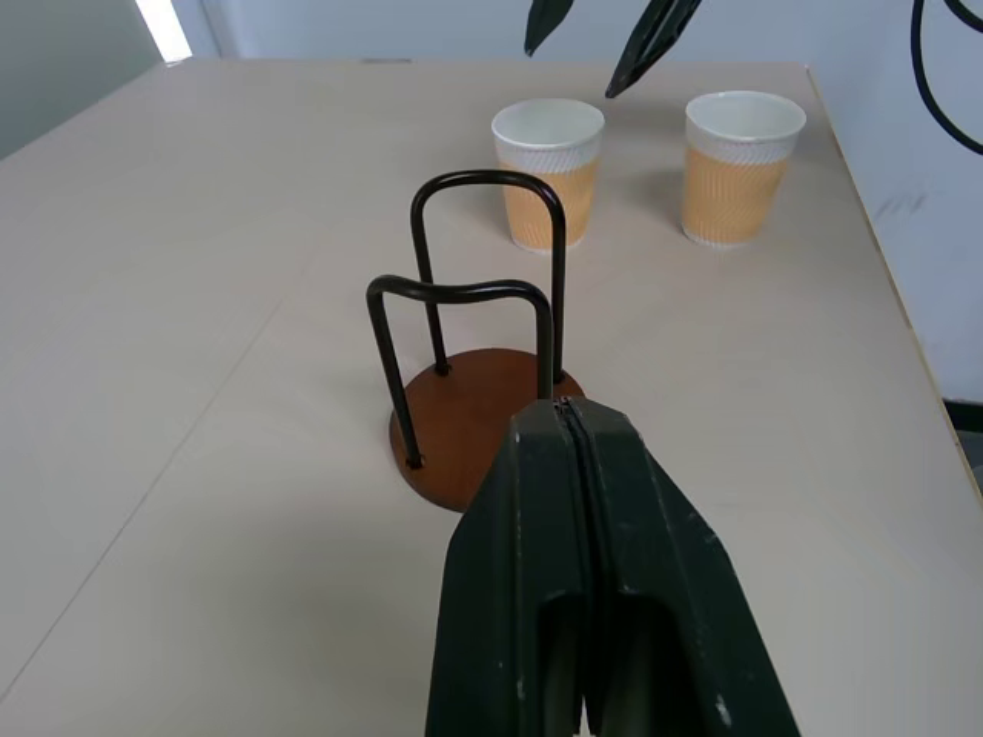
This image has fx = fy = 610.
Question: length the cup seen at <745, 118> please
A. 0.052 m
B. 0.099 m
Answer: B. 0.099 m

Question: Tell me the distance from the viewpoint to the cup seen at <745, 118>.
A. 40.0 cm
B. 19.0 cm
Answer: A. 40.0 cm

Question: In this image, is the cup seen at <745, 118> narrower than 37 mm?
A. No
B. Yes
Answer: A. No

